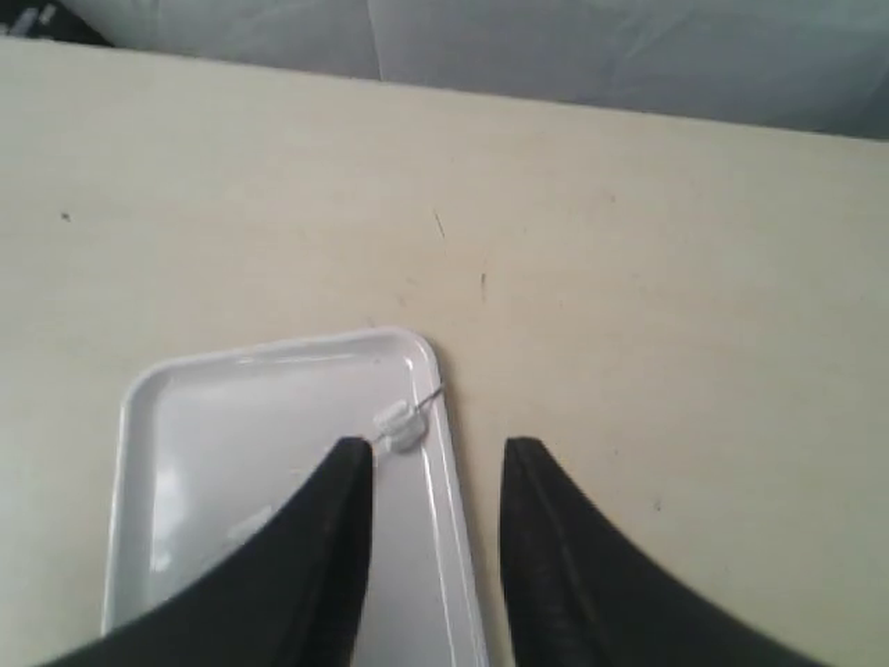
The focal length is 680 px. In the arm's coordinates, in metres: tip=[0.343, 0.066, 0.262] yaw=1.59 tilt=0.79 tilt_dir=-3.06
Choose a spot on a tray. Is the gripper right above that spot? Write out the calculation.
Tray: pixel (224, 430)
Going straight down, the gripper lands at: (457, 581)
Gap right in the image: about -0.145 m
Gap up in the image: about 0.086 m
Image right, in the arm's axes = (cos(yaw), sin(yaw)) = (cos(1.59), sin(1.59)) = (-0.019, 1.000)
Image up, in the arm's axes = (-sin(yaw), cos(yaw)) = (-1.000, -0.019)
Move = gap right * image right + gap up * image up = -0.145 * (-0.019, 1.000) + 0.086 * (-1.000, -0.019) = (-0.083, -0.147) m
Target = tip + move = (0.343, 0.066) + (-0.083, -0.147) = (0.260, -0.081) m
Length of the move = sqrt((-0.083)^2 + (-0.147)^2) = 0.169 m
Lined up (within 0.02 m)? 0.169 >= 0.02, so no
